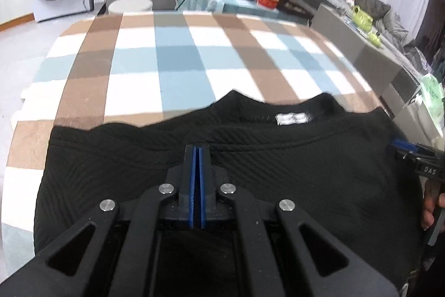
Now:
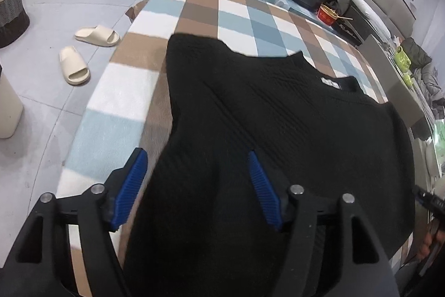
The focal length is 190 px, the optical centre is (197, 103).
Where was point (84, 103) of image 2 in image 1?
hidden
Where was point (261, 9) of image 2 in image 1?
[175, 24]
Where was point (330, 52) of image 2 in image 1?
[274, 47]
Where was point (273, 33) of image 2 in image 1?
[189, 53]
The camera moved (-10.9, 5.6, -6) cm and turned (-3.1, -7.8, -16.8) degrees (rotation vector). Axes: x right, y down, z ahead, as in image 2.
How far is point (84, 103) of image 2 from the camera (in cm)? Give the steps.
Same point in image 1: hidden, so can't triangulate
Estimated depth ~ 70.9 cm
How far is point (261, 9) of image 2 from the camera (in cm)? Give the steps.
Same point in image 1: (175, 24)
Lens distortion: too large to triangulate
Estimated depth ~ 42.5 cm
